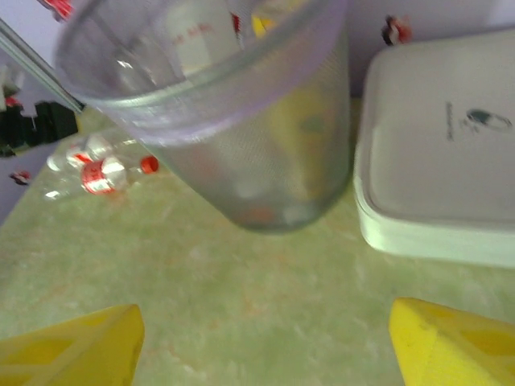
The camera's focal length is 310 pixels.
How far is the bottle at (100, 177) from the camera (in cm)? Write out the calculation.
Physical size ≈ 5.9 cm
Opposite edges: (96, 161), (104, 194)
Size in pixels = √((104 − 96)² + (194 − 161)²) = 34 px
Depth = focal length × physical size / size in pixels = 310 × 5.9 / 34 = 53.8 cm
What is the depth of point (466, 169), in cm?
29.9
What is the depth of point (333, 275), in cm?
37.9
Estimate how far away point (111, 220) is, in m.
0.546
